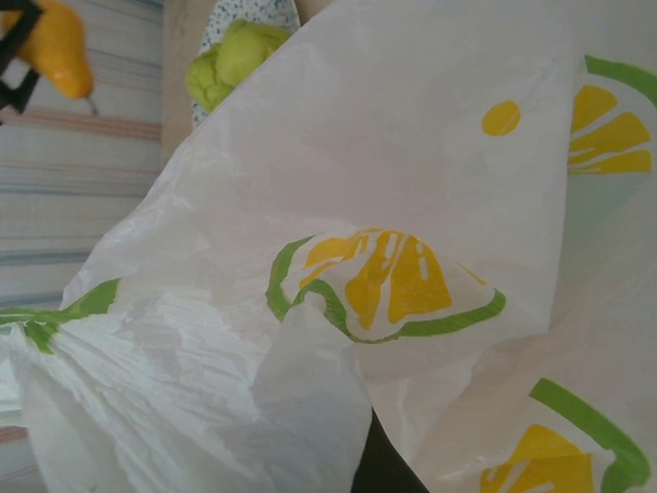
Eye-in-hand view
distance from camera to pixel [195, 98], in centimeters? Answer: approximately 41.5 centimeters
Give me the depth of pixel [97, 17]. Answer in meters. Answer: approximately 0.657 meters
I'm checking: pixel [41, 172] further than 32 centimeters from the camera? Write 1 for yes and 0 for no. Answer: 1
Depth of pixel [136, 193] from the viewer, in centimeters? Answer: approximately 73.9 centimeters
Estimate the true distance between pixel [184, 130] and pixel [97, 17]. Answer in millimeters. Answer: approximately 259 millimeters
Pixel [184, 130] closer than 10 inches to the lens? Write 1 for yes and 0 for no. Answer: 0
